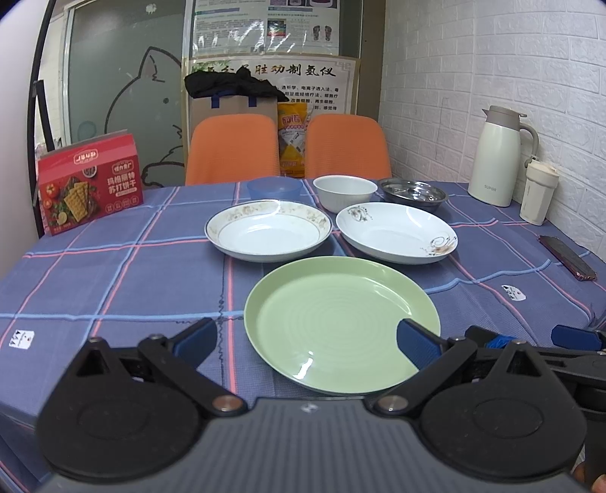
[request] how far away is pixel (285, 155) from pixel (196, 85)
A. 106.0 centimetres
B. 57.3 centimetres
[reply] B. 57.3 centimetres
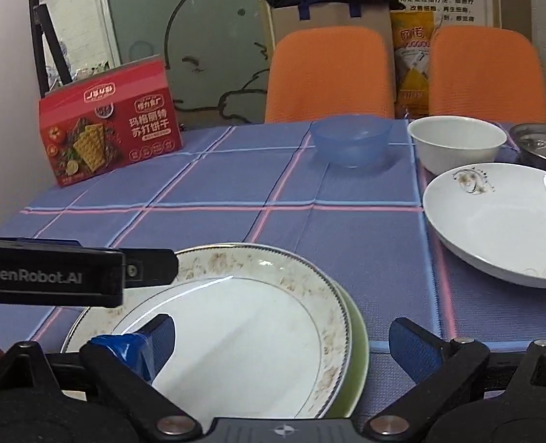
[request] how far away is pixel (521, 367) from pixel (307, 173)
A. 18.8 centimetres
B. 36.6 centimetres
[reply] B. 36.6 centimetres
